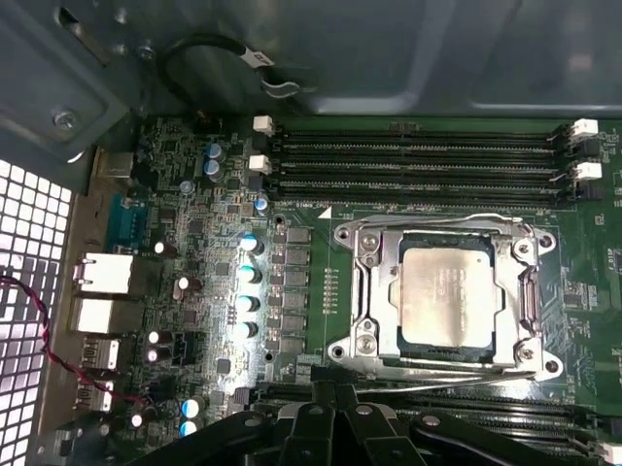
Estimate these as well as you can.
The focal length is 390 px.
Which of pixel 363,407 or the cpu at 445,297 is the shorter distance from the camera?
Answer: pixel 363,407
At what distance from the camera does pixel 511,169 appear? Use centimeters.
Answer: about 19 centimeters
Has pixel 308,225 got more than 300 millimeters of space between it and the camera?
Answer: no
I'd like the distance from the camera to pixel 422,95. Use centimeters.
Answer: about 18 centimeters
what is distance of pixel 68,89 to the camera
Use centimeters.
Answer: about 13 centimeters
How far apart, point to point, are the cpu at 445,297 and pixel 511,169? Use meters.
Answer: about 0.07 meters
